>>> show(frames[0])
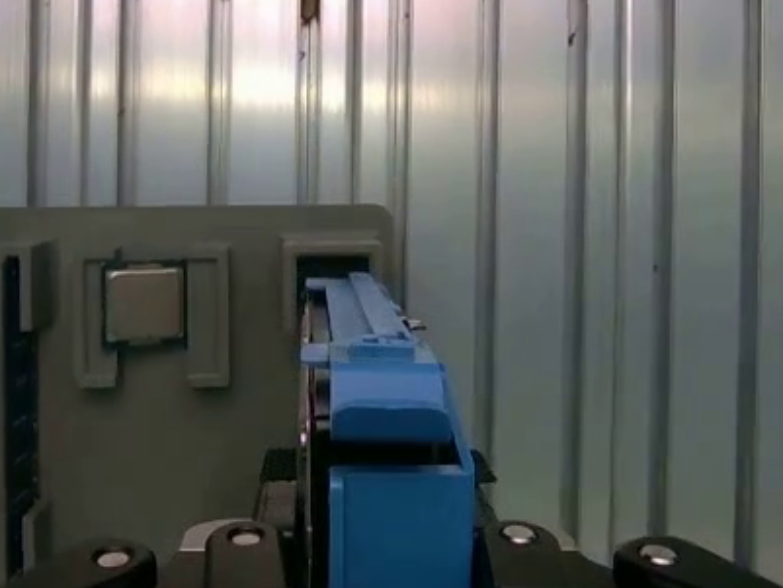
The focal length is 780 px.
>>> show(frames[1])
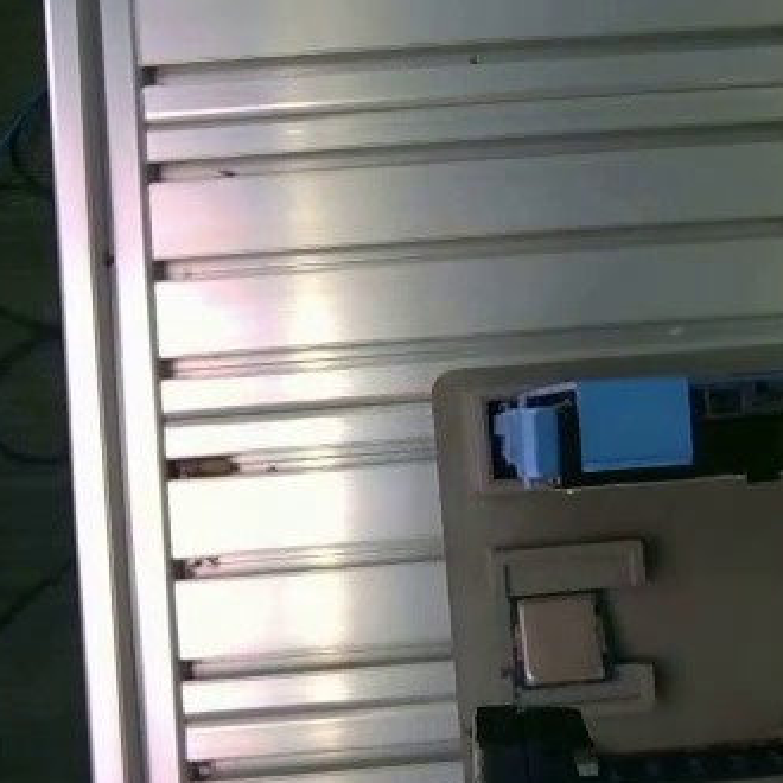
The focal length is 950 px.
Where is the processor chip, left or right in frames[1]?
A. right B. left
A.
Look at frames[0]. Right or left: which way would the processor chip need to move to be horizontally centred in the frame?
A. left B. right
B.
